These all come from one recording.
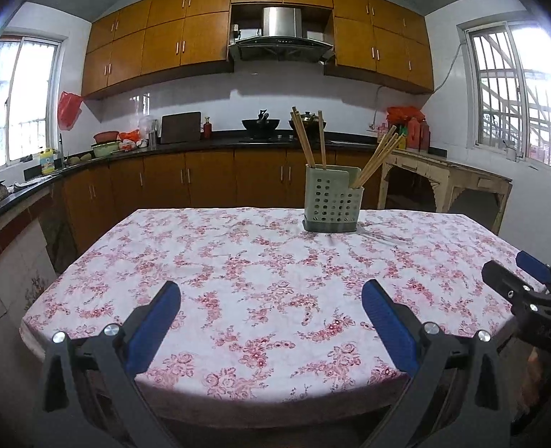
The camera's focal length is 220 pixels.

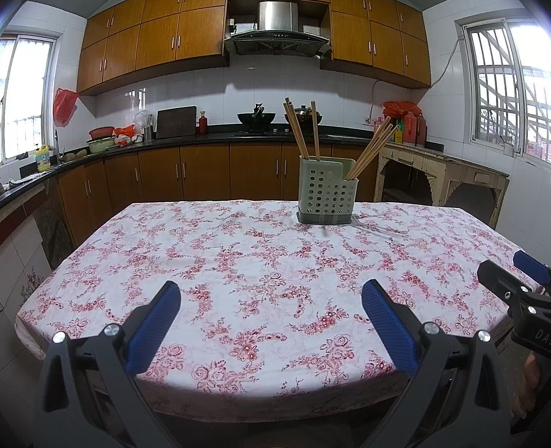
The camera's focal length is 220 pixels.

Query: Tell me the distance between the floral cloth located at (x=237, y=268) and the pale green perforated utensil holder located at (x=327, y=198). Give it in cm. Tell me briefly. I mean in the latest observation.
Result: Roughly 25 cm.
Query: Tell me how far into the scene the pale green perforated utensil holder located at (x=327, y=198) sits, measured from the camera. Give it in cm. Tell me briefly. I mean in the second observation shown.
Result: Maybe 47 cm.
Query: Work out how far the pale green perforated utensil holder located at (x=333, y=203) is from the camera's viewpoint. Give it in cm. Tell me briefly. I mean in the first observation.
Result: The camera is 47 cm from the pale green perforated utensil holder located at (x=333, y=203).
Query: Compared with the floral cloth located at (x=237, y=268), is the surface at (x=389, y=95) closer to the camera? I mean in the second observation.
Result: no
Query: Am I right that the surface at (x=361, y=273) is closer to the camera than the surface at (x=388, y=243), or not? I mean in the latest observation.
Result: yes
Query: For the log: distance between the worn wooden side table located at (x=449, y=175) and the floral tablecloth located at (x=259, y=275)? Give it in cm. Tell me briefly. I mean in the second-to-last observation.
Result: Roughly 107 cm in a straight line.
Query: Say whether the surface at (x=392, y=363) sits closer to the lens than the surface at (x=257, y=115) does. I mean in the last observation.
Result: yes
